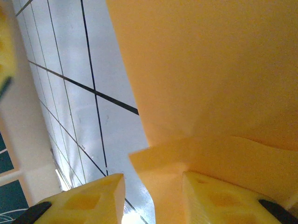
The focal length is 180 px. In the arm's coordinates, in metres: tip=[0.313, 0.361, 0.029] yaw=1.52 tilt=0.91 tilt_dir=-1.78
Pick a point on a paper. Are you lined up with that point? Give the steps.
Paper: pixel (209, 70)
Going straight down, the gripper lands at: (168, 173)
Gap right in the image ≈ 0.017 m
Gap up in the image ≈ 0.055 m
Image right, in the arm's axes = (cos(yaw), sin(yaw)) = (cos(1.52), sin(1.52)) = (0.051, 0.999)
Image up, in the arm's axes = (-sin(yaw), cos(yaw)) = (-0.999, 0.051)
Move = gap right * image right + gap up * image up = 0.017 * (0.051, 0.999) + 0.055 * (-0.999, 0.051) = (-0.054, 0.020) m
New position = tip + move = (0.313, 0.361) + (-0.054, 0.020) = (0.259, 0.381) m
Distance to move = sqrt((-0.054)^2 + 0.020^2) = 0.058 m
Lined up (within 0.02 m)? 0.058 >= 0.02, so no
